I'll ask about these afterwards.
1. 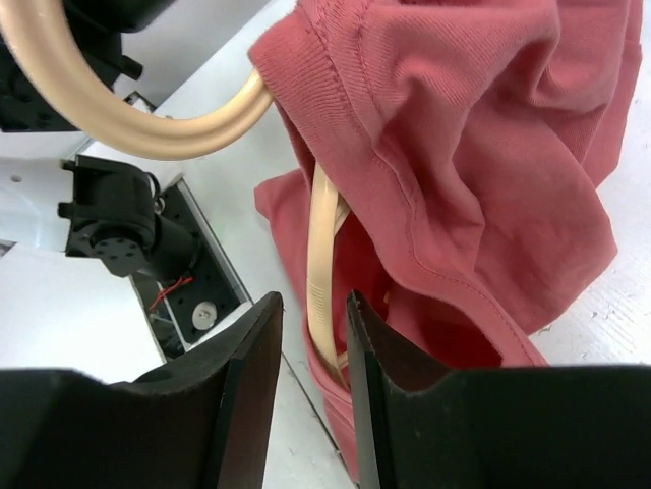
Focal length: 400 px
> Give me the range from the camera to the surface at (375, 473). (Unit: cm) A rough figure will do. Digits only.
7
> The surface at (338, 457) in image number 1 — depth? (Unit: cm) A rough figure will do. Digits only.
32
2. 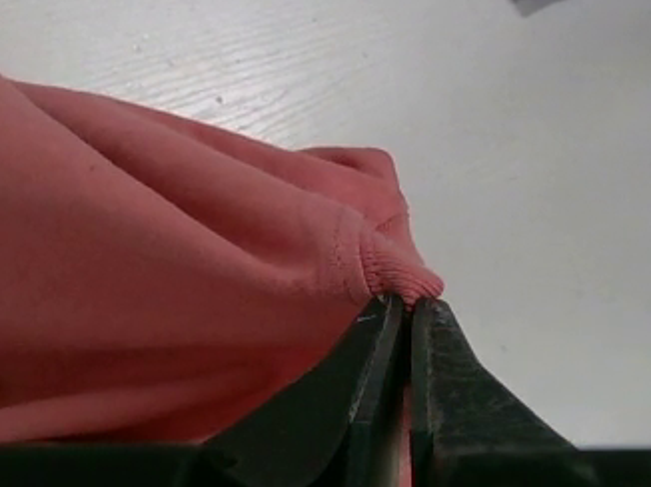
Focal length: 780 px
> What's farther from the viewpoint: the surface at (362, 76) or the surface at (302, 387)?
surface at (362, 76)
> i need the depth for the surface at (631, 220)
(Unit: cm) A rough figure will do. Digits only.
40
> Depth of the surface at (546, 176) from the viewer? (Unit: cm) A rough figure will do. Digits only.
39
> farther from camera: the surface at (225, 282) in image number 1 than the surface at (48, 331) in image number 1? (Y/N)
N.
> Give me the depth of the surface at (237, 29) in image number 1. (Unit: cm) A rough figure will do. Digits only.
61
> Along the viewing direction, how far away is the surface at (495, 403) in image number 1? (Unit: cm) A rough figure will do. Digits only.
3
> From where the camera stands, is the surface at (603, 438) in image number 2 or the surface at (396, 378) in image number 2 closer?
surface at (396, 378) in image number 2
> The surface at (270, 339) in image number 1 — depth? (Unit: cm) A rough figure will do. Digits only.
12
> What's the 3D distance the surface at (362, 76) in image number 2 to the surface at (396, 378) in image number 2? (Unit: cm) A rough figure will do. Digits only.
27
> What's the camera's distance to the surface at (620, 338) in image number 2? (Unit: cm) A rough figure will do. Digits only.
37
